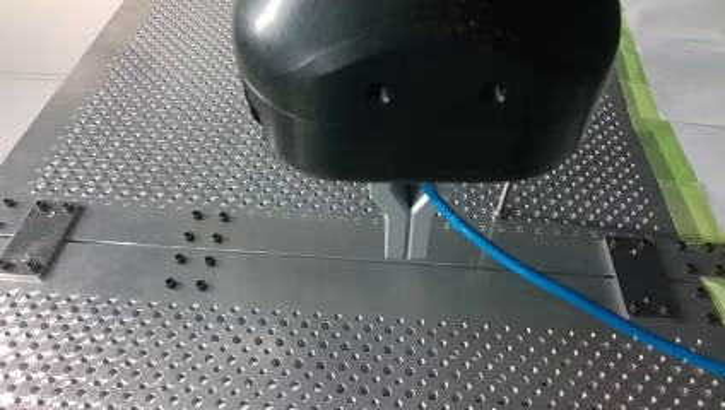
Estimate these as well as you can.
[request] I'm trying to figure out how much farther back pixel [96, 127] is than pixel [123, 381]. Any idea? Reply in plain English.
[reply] How much farther pixel [96, 127] is than pixel [123, 381] from the camera: 0.216 m.
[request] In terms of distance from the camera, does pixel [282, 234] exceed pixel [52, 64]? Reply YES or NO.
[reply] NO
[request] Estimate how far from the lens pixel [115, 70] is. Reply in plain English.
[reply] Looking through the camera, pixel [115, 70] is about 0.752 m away.
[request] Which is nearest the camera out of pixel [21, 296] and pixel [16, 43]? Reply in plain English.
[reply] Checking pixel [21, 296] against pixel [16, 43], the one with less depth is pixel [21, 296].
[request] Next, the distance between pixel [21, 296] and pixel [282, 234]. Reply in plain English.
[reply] Pixel [21, 296] and pixel [282, 234] are 0.257 m apart.
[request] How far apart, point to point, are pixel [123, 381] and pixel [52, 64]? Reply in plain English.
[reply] The direct distance between pixel [123, 381] and pixel [52, 64] works out to 0.548 m.
